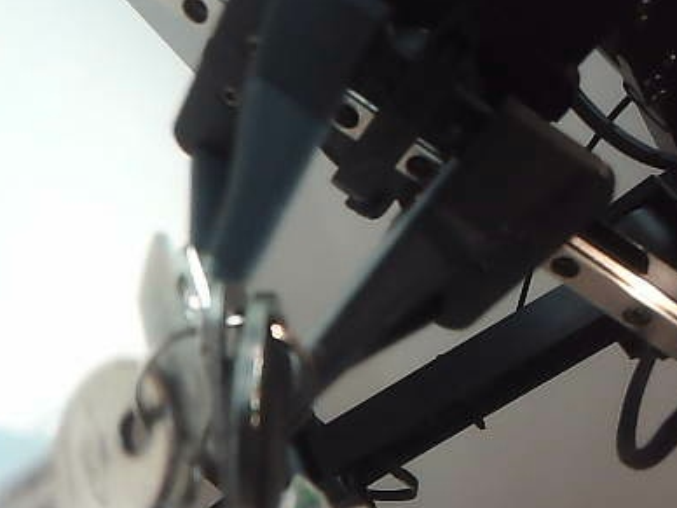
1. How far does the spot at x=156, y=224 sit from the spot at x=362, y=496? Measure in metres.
roughly 0.440 metres
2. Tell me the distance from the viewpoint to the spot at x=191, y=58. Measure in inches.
roughly 52.9 inches
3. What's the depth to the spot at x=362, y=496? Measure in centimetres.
roughly 48.7 centimetres
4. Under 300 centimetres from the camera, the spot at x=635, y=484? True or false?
true
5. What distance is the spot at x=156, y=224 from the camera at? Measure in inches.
roughly 32.7 inches
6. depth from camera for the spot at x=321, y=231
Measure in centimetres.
roughly 146.3 centimetres
